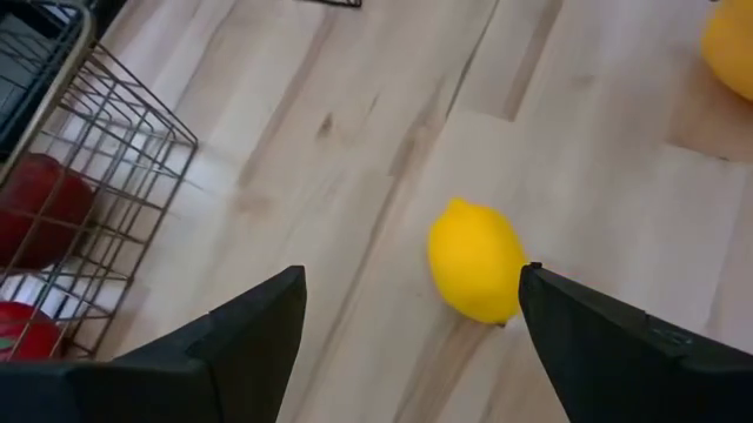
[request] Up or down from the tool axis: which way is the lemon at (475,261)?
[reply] You'd move down.
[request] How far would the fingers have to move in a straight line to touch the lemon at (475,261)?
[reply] Around 88 millimetres, I'd say.
